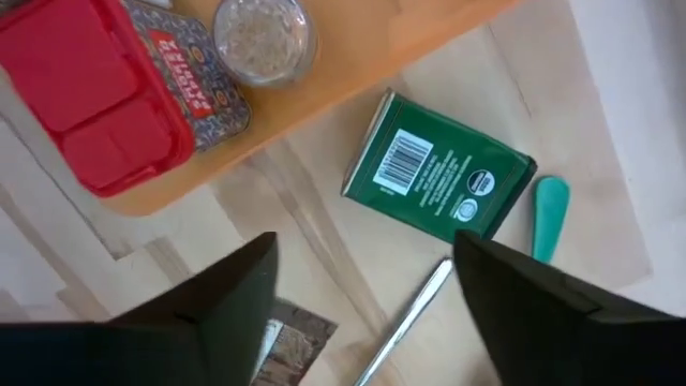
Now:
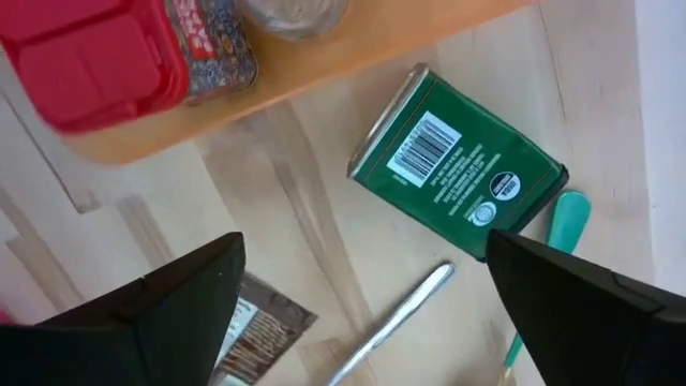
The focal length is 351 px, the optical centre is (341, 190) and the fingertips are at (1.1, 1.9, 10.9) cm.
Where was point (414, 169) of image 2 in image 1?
[397, 179]
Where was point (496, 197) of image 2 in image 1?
[475, 194]
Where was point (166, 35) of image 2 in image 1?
[170, 108]
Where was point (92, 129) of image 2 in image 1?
[124, 188]
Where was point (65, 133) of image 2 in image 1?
[103, 196]
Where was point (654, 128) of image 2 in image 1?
[613, 109]
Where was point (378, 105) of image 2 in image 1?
[360, 128]
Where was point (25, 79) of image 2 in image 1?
[68, 159]
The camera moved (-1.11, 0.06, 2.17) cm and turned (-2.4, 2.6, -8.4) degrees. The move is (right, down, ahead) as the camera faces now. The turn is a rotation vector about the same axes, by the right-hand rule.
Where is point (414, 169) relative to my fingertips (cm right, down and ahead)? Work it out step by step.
In image 1: (397, 179)
Lens distortion: small
Without the rotation = (397, 179) rotated by (2.4, -2.6, 8.4) degrees = (383, 172)
Disparity in x = 383 − 414 = -31 px
Pixels from centre = 383 − 341 = 42 px
Depth = (focal length × move right − pixels from centre × move ahead) ÷ disparity = (351 × (-1.11) − 42 × 2.17) ÷ (-31) = (-389.61 − 91.14) ÷ (-31) = -480.75 ÷ (-31) = 15.5 cm
Right of the camera = (x − centre x) × depth ÷ focal length = (414 − 341) × 15.5 ÷ 351 = 3.2 cm
Down from the camera = (y − centre y) × depth ÷ focal length = (169 − 190) × 15.5 ÷ 351 = -0.9 cm
Offset = (right, down, depth) − fingertips = (3.2, -0.9, 15.5) − (1.1, 1.9, 10.9) = (2.1, -2.8, 4.6) cm
Is that point where the fingertips would close? no
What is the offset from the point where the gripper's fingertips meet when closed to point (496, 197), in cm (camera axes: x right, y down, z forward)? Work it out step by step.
In image 1: (475, 194)
Lens distortion: small
Without the rotation = (475, 194) rotated by (2.4, -2.6, 8.4) degrees = (456, 197)
Disparity in x = 456 − 496 = -40 px
Pixels from centre = 456 − 341 = 115 px
Depth = (focal length × move right − pixels from centre × move ahead) ÷ disparity = (351 × (-1.11) − 115 × 2.17) ÷ (-40) = (-389.61 − 249.55) ÷ (-40) = -639.16 ÷ (-40) = 16.0 cm
Right of the camera = (x − centre x) × depth ÷ focal length = (496 − 341) × 16.0 ÷ 351 = 7.1 cm
Down from the camera = (y − centre y) × depth ÷ focal length = (197 − 190) × 16.0 ÷ 351 = 0.3 cm
Offset = (right, down, depth) − fingertips = (7.1, 0.3, 16.0) − (1.1, 1.9, 10.9) = (6.0, -1.6, 5.1) cm
Is that point where the fingertips would close? no
